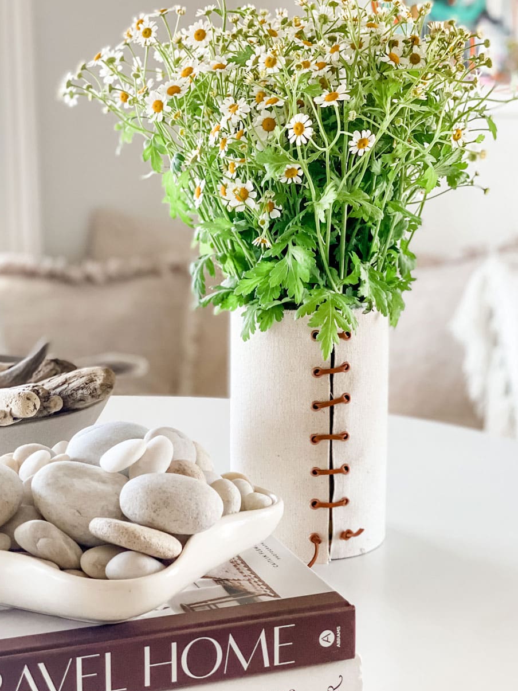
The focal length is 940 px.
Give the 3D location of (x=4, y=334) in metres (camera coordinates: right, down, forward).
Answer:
(-0.62, -0.03, 2.29)

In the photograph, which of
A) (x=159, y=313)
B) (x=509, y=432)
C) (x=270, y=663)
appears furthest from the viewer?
(x=159, y=313)

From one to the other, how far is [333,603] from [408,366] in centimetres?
163

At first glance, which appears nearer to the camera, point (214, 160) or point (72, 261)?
point (214, 160)

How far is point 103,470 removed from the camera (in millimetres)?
588

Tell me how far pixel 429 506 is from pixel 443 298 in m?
1.31

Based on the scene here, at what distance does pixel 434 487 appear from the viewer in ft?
3.28

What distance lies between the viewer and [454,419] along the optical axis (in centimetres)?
215

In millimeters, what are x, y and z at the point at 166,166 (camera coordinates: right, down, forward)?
(-91, -177, 928)

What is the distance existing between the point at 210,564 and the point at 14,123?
84.2 inches

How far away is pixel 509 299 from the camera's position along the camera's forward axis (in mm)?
1960

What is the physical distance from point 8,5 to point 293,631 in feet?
7.33

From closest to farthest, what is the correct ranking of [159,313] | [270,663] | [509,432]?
1. [270,663]
2. [509,432]
3. [159,313]

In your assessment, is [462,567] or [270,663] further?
[462,567]

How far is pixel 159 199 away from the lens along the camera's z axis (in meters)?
2.90

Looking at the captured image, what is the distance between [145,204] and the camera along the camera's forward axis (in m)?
2.86

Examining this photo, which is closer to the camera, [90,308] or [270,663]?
[270,663]

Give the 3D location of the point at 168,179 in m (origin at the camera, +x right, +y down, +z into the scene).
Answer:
(-0.08, -0.14, 0.81)

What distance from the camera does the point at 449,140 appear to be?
72 cm

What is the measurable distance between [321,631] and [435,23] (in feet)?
1.44

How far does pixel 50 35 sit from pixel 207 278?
78 cm

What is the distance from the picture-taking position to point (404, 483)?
1.01 meters

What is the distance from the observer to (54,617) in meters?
0.54
